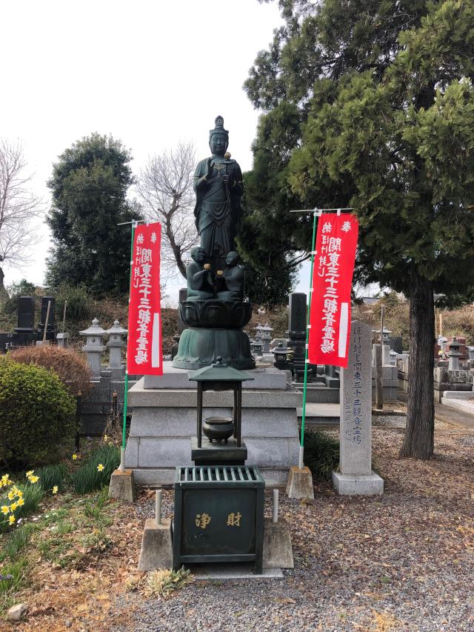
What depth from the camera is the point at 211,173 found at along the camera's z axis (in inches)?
273

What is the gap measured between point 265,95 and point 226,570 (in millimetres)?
6546

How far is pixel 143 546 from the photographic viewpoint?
3.46 meters

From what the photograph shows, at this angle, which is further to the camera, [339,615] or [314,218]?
[314,218]

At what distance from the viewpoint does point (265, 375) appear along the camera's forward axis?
233 inches

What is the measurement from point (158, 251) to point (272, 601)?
13.5 feet

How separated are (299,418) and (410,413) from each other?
2.49 metres

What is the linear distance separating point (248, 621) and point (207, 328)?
4132mm

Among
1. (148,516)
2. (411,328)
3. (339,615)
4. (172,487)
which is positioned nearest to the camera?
(339,615)

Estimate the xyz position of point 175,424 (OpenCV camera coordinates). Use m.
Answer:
(-0.76, 1.34, 5.58)

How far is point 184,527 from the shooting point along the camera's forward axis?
3365 millimetres

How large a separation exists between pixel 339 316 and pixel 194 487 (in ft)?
9.21

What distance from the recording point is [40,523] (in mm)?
4250

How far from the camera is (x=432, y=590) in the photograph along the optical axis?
3.27m

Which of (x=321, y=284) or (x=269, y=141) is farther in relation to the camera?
(x=269, y=141)

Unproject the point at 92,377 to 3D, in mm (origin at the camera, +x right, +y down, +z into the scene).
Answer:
(-2833, 1209, 8875)

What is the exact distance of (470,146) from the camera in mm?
4598

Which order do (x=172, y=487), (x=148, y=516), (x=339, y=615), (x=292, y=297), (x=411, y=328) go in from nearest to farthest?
(x=339, y=615), (x=148, y=516), (x=172, y=487), (x=411, y=328), (x=292, y=297)

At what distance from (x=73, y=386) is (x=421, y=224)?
18.5 ft

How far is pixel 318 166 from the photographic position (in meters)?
5.66

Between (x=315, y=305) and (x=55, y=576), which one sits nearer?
(x=55, y=576)

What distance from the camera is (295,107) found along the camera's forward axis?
6.51 metres

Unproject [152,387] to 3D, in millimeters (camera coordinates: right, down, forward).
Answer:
(-1092, 925, 5812)
